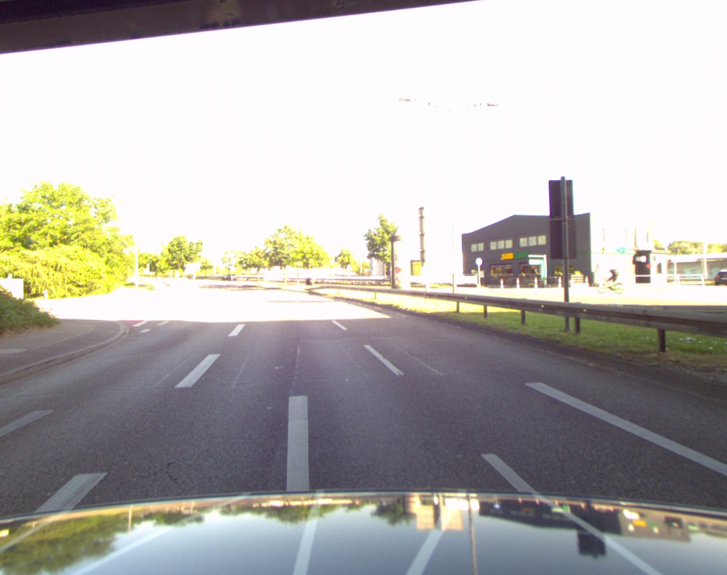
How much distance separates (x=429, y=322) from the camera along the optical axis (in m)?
14.8

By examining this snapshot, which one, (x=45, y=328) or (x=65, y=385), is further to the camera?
(x=45, y=328)

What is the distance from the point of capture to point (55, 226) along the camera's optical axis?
46.9 meters

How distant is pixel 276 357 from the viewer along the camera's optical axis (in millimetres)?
8982

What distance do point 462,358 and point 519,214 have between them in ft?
152

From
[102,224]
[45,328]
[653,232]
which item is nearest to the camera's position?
[45,328]

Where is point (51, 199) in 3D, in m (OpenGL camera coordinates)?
(-42.04, 11.82, -52.07)

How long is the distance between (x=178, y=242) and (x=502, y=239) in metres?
41.6

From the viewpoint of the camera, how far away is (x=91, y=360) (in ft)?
30.8

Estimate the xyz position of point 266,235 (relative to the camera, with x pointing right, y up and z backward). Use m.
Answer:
(-13.94, 7.34, -58.00)

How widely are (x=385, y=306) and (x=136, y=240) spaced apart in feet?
161

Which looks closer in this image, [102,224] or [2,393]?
[2,393]

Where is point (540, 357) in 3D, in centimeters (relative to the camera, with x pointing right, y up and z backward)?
(338, -134, -862)

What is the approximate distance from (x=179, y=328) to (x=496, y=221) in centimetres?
4575

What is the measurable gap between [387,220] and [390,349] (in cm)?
4706

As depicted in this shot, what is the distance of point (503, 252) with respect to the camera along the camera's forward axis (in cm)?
5300

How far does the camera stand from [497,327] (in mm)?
11481

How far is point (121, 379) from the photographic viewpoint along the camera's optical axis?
23.8 ft

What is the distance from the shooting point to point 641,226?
47.4 m

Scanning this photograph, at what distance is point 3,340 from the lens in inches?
414

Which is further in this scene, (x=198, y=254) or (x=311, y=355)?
(x=198, y=254)

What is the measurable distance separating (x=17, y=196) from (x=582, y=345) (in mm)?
65028

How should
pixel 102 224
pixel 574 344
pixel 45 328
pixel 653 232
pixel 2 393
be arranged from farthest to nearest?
pixel 102 224, pixel 653 232, pixel 45 328, pixel 574 344, pixel 2 393
